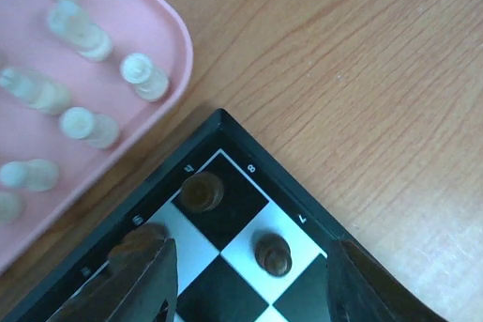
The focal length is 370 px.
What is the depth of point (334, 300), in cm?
9.2
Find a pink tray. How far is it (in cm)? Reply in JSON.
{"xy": [1, 6], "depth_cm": 18.8}
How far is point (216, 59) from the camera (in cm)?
19.0
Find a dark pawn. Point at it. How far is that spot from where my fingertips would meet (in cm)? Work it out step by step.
Where the fingertips would meet: at (253, 262), depth ≈ 9.5 cm
Dark pawn: at (201, 194), depth ≈ 13.4 cm
Ahead = object depth − fingertip depth = 13.4 − 9.5 = 3.9 cm
Right of the fingertips ≈ -1.9 cm
Down from the fingertips ≈ -1.1 cm
Total distance = √(ahead² + right² + down²) = √(3.9² + (-1.9)² + (-1.1)²) = 4.5 cm
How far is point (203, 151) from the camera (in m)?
0.17
